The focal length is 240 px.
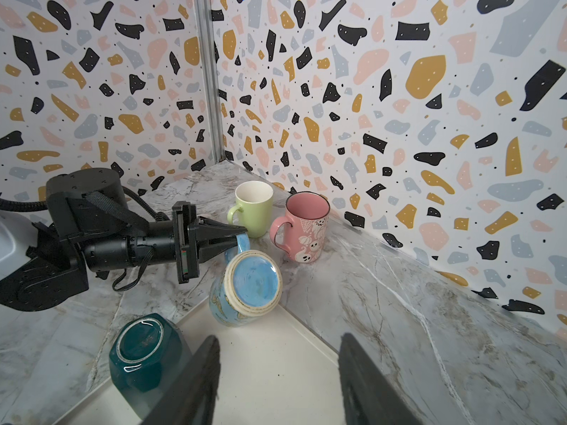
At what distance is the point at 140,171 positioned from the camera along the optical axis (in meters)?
0.69

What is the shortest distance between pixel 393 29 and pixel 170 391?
0.54 meters

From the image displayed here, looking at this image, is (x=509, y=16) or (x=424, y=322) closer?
(x=509, y=16)

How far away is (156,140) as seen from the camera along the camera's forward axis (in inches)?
27.39

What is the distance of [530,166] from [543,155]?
0.065 feet

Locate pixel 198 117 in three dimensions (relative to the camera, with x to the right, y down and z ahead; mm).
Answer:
(-277, -288, 767)

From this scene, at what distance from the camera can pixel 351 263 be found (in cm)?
51.6

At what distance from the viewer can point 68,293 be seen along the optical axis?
0.28m

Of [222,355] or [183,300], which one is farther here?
[183,300]

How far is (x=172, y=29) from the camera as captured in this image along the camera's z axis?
61.5 cm

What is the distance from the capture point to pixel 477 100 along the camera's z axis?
1.268ft

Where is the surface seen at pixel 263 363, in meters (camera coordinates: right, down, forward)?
(-0.031, 0.210, 0.356)

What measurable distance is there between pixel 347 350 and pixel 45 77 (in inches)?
28.09

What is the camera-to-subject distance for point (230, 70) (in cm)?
68.5

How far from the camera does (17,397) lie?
30.8 cm

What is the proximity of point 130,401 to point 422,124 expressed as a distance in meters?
0.59

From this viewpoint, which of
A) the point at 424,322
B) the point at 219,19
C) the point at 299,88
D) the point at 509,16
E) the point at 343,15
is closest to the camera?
the point at 509,16
